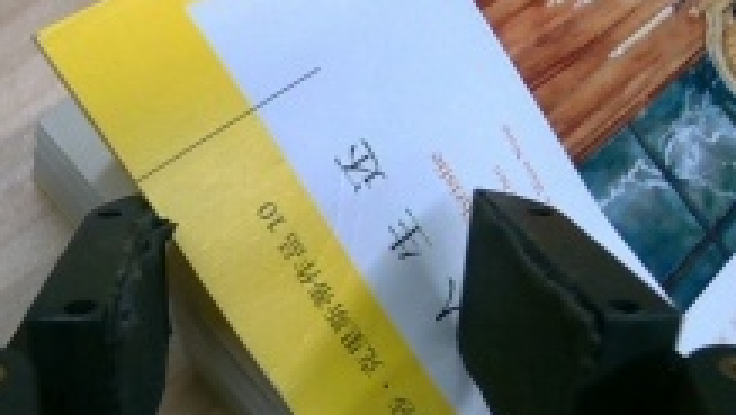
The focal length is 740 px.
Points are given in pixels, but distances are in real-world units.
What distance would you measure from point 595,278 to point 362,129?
0.175ft

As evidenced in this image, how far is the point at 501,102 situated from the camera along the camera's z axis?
0.14 metres

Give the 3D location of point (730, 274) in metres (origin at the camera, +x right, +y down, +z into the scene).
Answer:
(0.072, 0.014, 0.158)

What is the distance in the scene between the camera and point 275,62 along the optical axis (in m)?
0.12

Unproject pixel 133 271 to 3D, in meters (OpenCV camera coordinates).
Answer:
(-0.026, 0.007, 0.079)

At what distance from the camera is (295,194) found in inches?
4.55

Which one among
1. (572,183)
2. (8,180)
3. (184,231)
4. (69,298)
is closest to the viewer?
(69,298)

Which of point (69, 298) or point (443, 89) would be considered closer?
point (69, 298)

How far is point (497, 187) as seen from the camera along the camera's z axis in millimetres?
137

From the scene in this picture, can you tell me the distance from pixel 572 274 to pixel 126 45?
7.2 centimetres

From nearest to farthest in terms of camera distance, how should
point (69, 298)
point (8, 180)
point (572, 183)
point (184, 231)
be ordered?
point (69, 298) < point (184, 231) < point (8, 180) < point (572, 183)

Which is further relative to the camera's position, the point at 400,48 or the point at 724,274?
the point at 724,274

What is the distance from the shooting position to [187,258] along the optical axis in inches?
3.81

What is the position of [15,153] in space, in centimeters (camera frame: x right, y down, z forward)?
(-6.2, -1.0, 12.3)

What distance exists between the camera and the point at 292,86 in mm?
121

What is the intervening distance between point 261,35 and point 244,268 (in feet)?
0.13

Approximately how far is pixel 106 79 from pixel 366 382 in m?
0.06

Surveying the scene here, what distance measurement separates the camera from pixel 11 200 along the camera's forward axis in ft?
0.39

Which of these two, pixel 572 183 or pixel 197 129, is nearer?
pixel 197 129

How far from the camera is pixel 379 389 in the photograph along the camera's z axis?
11.2 centimetres

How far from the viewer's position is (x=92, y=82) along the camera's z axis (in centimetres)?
10.5

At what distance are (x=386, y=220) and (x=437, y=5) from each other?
47mm

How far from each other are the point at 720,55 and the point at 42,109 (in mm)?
146
